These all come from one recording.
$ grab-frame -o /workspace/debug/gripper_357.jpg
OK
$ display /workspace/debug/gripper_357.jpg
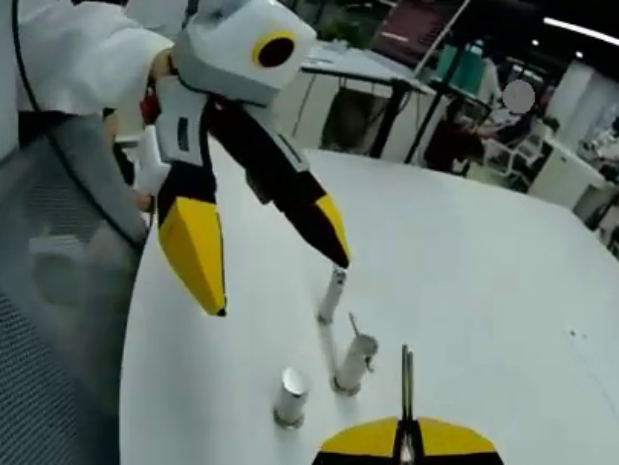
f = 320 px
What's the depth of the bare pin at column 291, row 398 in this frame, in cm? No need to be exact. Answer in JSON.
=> {"result_cm": 19}
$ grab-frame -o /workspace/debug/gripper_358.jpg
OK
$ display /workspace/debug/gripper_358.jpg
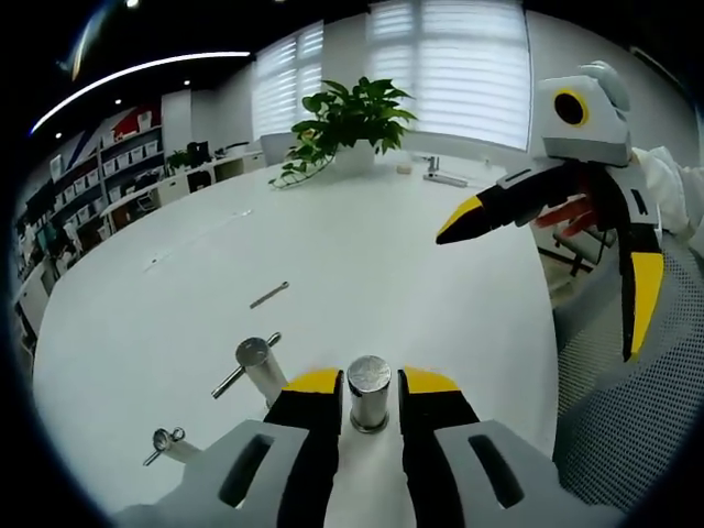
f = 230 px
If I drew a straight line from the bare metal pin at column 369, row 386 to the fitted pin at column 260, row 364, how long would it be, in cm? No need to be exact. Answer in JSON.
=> {"result_cm": 5}
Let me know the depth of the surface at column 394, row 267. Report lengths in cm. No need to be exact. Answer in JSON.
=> {"result_cm": 28}
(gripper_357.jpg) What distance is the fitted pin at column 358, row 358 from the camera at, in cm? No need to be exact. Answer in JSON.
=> {"result_cm": 22}
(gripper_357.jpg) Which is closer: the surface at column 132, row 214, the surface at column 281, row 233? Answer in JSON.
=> {"result": "surface at column 132, row 214"}
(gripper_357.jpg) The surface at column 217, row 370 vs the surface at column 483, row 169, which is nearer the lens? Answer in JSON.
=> {"result": "surface at column 217, row 370"}
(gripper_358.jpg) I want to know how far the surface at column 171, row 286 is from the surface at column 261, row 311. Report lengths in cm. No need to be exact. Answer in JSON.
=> {"result_cm": 17}
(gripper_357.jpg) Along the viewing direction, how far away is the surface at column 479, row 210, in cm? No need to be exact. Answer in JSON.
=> {"result_cm": 61}
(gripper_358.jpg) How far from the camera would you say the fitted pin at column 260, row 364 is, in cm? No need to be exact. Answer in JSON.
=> {"result_cm": 10}
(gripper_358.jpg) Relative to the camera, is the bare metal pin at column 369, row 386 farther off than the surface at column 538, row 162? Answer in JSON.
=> {"result": false}
